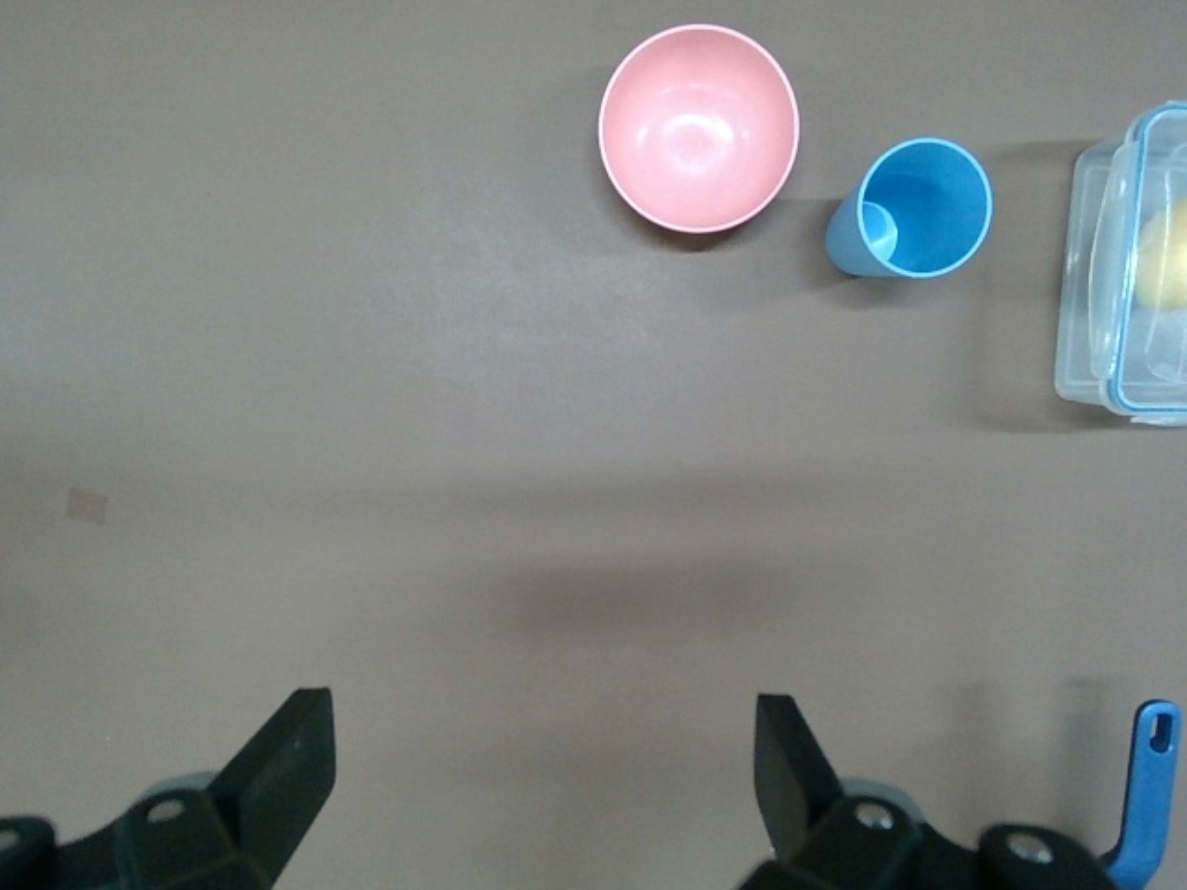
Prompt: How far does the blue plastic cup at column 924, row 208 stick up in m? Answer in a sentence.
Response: As it sits, the blue plastic cup at column 924, row 208 is 0.102 metres tall.

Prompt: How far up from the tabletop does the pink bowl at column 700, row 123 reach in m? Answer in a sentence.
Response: As it sits, the pink bowl at column 700, row 123 is 0.045 metres tall.

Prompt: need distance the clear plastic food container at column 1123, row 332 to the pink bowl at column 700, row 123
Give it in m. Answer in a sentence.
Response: The distance separating the clear plastic food container at column 1123, row 332 and the pink bowl at column 700, row 123 is roughly 0.322 metres.

